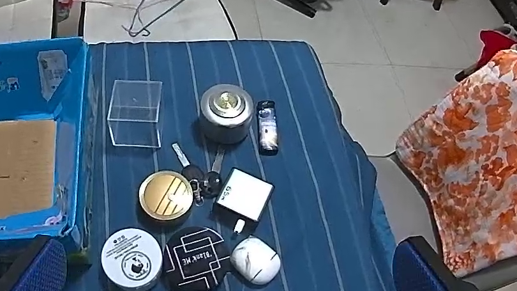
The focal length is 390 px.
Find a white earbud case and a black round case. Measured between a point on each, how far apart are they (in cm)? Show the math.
White earbud case: at (256, 259), depth ≈ 41.7 cm
Black round case: at (196, 259), depth ≈ 40.8 cm
Gap in the image plane ≈ 6.6 cm
Depth gap = 41.7 − 40.8 = 0.9 cm
Distance = √(gap in the image plane² + depth gap²) = √(6.6² + 0.9²) = 6.7 cm
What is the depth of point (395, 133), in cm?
145.5
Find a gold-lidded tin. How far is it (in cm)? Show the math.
Location: (167, 197)
Edges: (140, 207), (191, 185)
Size in pixels = √((191 − 140)² + (207 − 185)²) = 56 px
Actual size ≈ 6.5 cm
Distance from the camera = focal length × actual size / size in pixels = 390 × 6.5 / 56 = 45.3 cm
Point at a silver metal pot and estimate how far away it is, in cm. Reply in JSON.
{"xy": [226, 114], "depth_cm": 48.9}
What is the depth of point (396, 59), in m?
1.687
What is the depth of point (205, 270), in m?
0.402
